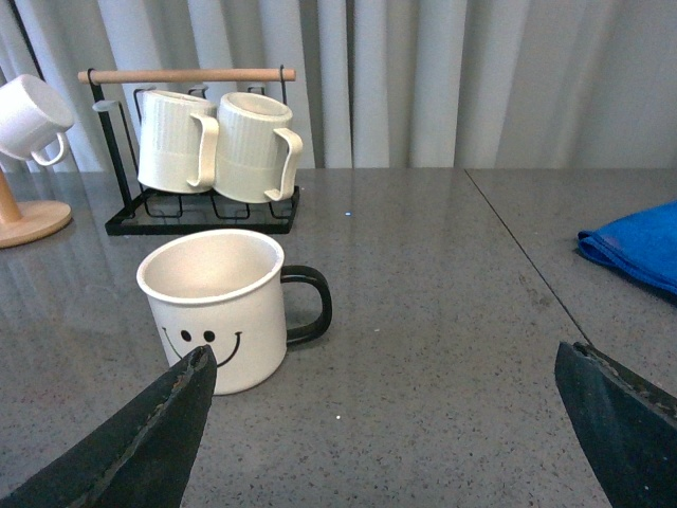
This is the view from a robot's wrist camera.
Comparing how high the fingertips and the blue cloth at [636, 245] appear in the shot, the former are lower.
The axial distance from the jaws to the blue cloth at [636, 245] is 30.1 cm.
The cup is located 16.9 cm from the end effector's fingertips.
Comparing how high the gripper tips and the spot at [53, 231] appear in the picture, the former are lower.
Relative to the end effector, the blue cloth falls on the right.
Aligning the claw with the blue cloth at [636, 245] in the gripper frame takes 29.4 cm right and 13.1 cm down.
